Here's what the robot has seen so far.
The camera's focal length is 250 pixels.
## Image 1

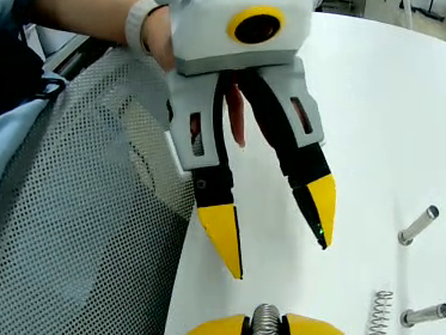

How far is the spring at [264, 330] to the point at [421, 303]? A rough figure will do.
7 inches
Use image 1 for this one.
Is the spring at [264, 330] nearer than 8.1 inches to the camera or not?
yes
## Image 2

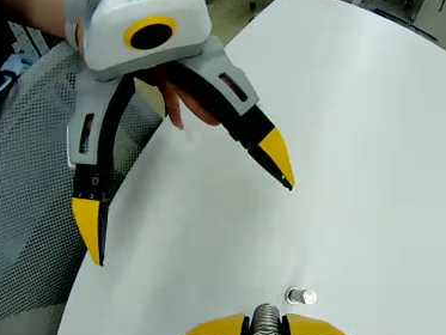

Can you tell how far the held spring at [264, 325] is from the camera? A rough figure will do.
4 inches
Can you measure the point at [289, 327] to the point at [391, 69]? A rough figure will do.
18 inches
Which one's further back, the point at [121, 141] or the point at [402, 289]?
the point at [121, 141]
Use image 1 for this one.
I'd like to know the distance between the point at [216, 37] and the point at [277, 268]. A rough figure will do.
7 inches
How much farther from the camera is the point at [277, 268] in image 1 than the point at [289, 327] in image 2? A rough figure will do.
5 inches
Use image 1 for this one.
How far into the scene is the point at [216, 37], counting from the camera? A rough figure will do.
5 inches
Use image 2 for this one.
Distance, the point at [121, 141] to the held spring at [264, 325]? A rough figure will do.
11 inches
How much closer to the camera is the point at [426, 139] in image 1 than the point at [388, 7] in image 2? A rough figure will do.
55 inches
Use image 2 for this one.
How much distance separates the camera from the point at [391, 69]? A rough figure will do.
14 inches
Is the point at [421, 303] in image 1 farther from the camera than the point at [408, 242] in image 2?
no
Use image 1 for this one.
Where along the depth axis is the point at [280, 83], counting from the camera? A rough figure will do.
6 inches
